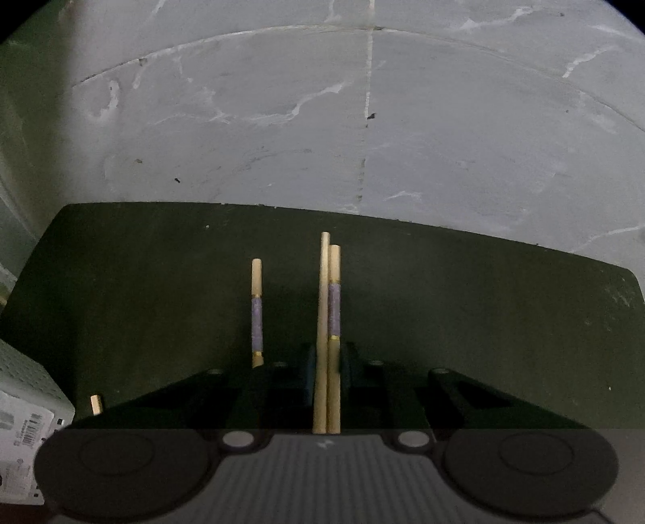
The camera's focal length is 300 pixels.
The z-distance from the camera to the dark green-black mat at pixel x=484, y=306 is 18.4 cm.
The distance from the camera to the spot at pixel x=248, y=333 is 17.8 cm.
The distance of the spot at pixel x=204, y=291 from the dark green-black mat at pixel x=484, y=306 is about 19.2 cm.
Measured from the camera, the spot at pixel x=225, y=286 is 19.6 cm away.
Between the spot at pixel x=460, y=407 and the spot at pixel x=389, y=129, the distance is 14.7 cm.
